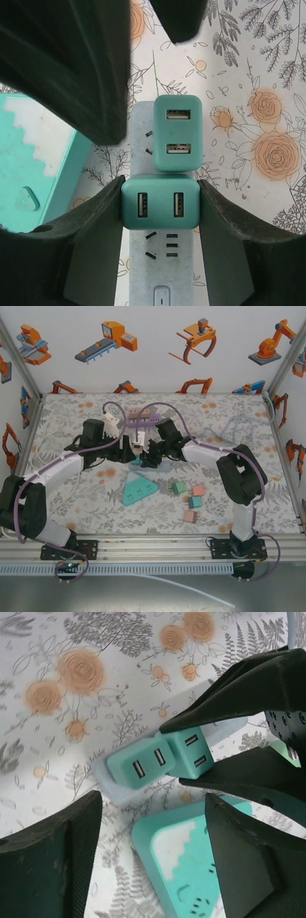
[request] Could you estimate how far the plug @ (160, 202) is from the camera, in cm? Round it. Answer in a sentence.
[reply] The plug @ (160, 202) has a depth from the camera of 12 cm.
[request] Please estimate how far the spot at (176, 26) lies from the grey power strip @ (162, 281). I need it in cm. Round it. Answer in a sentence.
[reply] As the crow flies, the spot at (176, 26) to the grey power strip @ (162, 281) is 15 cm.
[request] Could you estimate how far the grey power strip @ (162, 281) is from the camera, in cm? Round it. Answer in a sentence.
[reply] Looking through the camera, the grey power strip @ (162, 281) is about 16 cm away.
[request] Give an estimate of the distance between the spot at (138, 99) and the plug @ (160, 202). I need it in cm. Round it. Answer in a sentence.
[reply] As the crow flies, the spot at (138, 99) to the plug @ (160, 202) is 11 cm.
